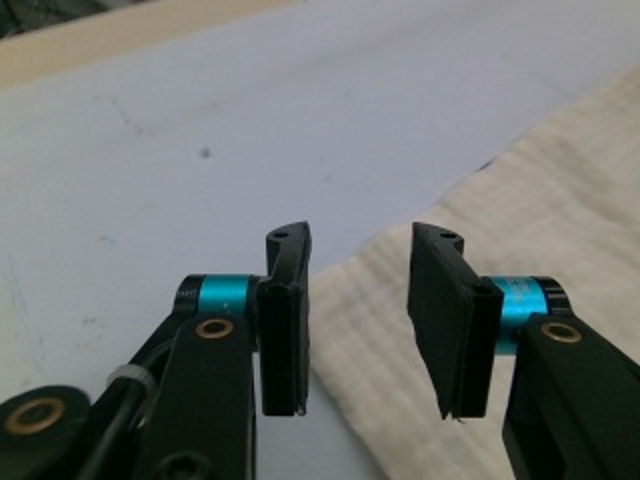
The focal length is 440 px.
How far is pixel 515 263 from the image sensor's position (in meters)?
0.180

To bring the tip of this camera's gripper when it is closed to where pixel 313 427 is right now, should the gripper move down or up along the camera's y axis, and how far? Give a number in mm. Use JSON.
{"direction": "down", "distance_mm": 53}

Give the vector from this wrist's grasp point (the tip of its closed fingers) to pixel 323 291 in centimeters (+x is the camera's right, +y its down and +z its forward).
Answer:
(-0.8, 1.2, 5.4)

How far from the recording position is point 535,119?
232mm

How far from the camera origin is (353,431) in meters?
0.141

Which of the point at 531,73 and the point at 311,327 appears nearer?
the point at 311,327

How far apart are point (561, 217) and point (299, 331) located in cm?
16.6

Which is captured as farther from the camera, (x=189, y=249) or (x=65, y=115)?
(x=65, y=115)

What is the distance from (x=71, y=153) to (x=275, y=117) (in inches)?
3.82

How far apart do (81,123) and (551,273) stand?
0.225m

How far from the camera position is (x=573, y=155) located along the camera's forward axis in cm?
21.8

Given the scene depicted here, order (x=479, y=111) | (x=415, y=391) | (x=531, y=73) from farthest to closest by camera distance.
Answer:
1. (x=531, y=73)
2. (x=479, y=111)
3. (x=415, y=391)

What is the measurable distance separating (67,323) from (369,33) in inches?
8.98

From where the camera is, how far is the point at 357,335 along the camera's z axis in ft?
0.521

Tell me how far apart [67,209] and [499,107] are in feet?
0.718

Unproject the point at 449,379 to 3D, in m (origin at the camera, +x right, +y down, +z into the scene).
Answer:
(0.024, 0.026, 0.082)

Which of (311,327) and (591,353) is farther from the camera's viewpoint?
(311,327)

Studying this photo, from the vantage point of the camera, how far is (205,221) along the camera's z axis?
183 millimetres

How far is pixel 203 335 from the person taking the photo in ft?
0.224

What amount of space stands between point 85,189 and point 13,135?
0.173ft

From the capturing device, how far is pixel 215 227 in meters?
0.181

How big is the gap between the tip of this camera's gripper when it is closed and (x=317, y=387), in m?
0.056

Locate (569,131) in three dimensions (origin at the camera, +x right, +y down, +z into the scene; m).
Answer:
(0.131, -0.058, 0.228)

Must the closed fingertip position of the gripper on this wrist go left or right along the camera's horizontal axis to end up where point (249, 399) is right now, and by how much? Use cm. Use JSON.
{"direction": "left", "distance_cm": 1.8}

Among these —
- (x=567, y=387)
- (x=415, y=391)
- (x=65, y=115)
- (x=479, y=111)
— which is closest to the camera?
(x=567, y=387)

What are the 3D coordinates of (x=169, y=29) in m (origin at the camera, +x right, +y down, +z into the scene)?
(-0.091, -0.127, 0.260)

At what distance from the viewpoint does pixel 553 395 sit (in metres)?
0.061
